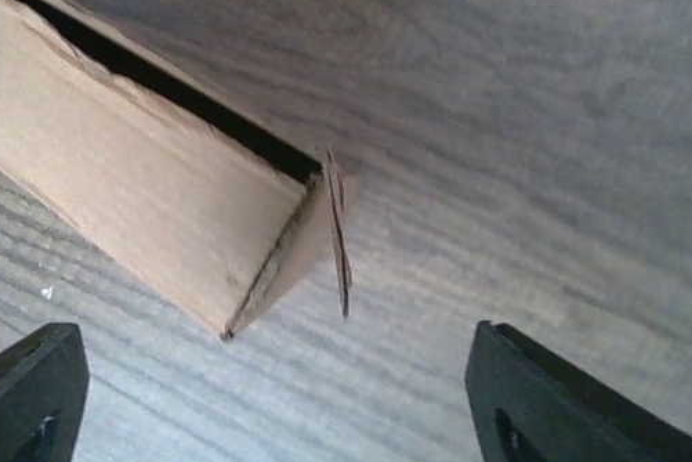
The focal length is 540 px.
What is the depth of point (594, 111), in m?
0.23
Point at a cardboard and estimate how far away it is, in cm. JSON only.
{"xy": [205, 202], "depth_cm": 15.0}
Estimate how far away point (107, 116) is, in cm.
15.8
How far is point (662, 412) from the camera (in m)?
0.21
